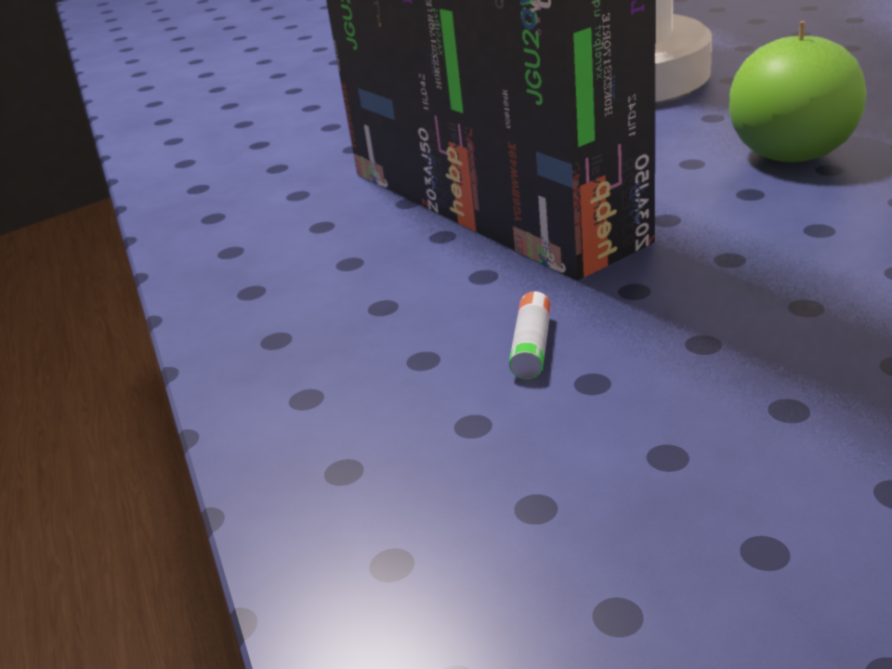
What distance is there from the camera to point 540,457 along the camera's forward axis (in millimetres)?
356

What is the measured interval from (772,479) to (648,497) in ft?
0.146

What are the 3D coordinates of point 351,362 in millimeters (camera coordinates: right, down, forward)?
(-43, 13, 426)

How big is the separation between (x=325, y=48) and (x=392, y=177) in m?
0.368

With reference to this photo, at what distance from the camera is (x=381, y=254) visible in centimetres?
51.4

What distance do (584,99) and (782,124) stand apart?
15.8 centimetres

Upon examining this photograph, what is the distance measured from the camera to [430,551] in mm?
321

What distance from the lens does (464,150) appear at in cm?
49.9

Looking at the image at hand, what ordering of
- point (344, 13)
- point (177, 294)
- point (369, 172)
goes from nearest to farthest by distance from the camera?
point (177, 294)
point (344, 13)
point (369, 172)

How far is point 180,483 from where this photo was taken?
184.2 cm

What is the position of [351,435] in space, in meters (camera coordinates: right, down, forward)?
(-0.038, 0.041, 0.381)

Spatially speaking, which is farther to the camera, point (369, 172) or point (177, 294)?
point (369, 172)

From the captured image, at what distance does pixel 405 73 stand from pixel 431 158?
0.048 m

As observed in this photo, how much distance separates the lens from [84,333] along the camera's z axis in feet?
7.867

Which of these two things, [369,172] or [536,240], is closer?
[536,240]

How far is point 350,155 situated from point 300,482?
0.338 metres

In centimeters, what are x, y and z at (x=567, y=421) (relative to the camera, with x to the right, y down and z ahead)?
(4.8, 3.4, 37.2)

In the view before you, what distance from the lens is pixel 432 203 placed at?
0.549 meters

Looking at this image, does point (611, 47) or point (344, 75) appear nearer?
point (611, 47)

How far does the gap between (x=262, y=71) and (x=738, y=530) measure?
671 millimetres

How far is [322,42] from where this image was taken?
91.1 cm

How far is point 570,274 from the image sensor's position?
1.530 feet

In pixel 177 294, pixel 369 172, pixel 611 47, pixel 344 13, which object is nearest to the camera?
pixel 611 47
